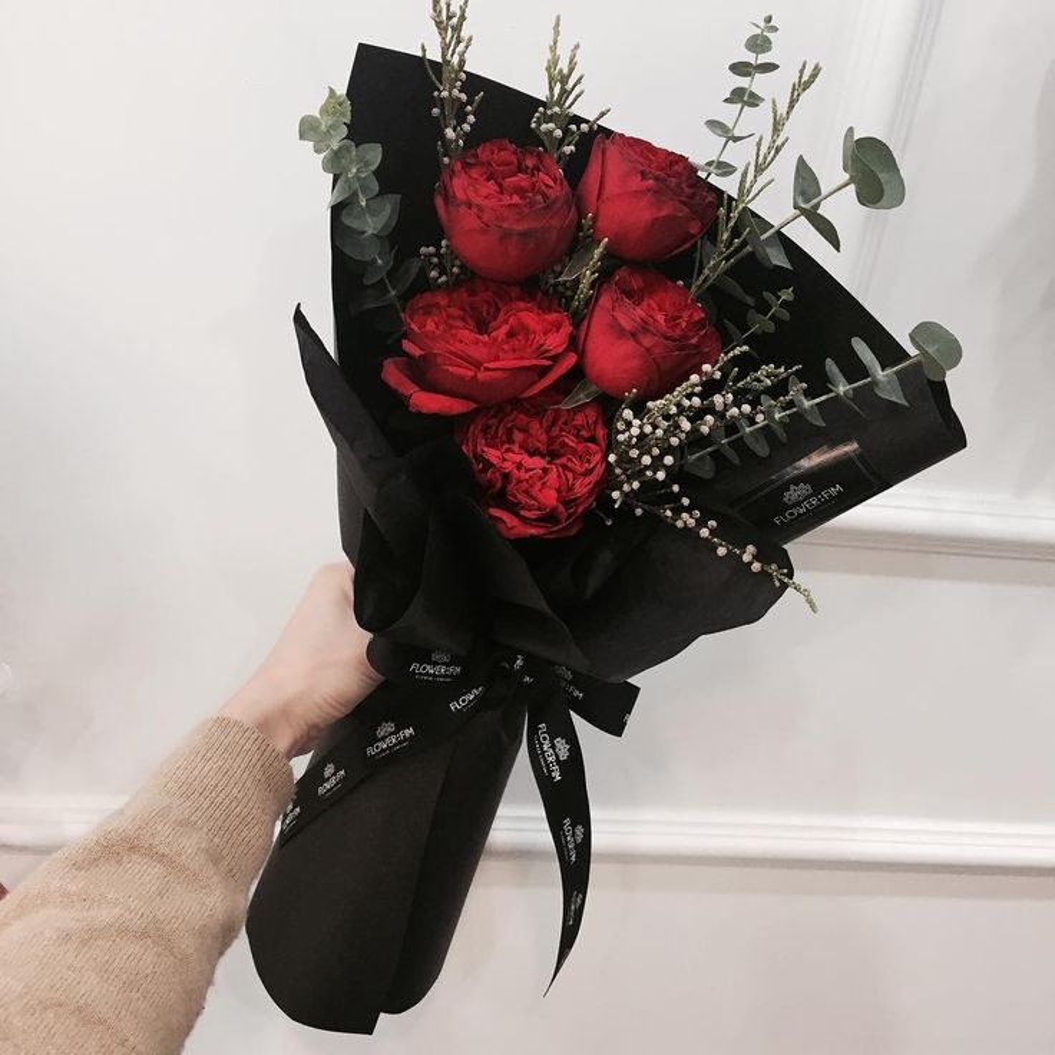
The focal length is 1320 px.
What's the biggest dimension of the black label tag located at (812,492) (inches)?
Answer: 2.7
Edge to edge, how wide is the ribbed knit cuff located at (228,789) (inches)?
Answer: 3.3
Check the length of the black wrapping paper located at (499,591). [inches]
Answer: 18.7
